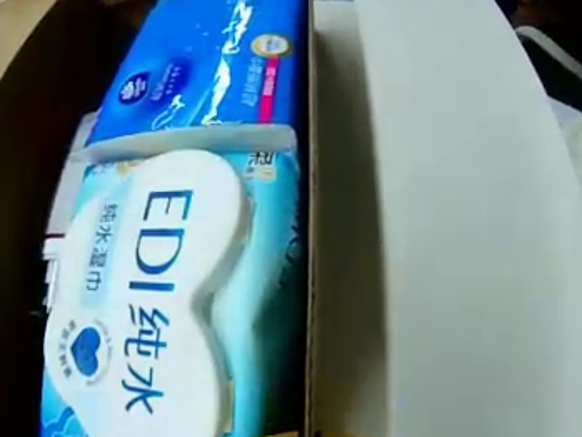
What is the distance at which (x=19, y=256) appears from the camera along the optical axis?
0.477 ft

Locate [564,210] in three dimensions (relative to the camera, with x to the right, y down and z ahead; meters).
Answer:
(0.171, -0.014, 0.174)

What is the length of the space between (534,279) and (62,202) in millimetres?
258

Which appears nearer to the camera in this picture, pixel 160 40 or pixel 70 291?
pixel 70 291

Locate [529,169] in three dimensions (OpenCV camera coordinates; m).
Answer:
(0.149, -0.038, 0.186)

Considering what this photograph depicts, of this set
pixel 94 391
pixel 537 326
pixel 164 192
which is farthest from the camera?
pixel 537 326

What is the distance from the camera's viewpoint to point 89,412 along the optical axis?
0.091 meters

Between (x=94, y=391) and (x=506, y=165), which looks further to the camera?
(x=506, y=165)

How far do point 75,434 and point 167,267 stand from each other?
0.247 ft

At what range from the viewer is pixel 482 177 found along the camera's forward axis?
0.605 feet

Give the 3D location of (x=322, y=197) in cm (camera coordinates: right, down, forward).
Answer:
(1.6, -1.1, 18.4)

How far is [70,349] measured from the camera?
0.330ft

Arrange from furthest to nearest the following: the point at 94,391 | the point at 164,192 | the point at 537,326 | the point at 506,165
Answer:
the point at 506,165 → the point at 537,326 → the point at 164,192 → the point at 94,391

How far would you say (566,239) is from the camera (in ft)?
0.547

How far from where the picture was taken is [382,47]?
230mm

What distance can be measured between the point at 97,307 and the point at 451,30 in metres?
0.302

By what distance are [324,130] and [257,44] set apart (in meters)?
0.066

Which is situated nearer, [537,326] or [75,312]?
[75,312]

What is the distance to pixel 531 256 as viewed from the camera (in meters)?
0.164

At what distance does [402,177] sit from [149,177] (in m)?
0.129

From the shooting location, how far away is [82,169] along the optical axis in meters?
0.169

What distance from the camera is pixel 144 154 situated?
0.455 feet

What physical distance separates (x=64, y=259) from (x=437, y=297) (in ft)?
0.548
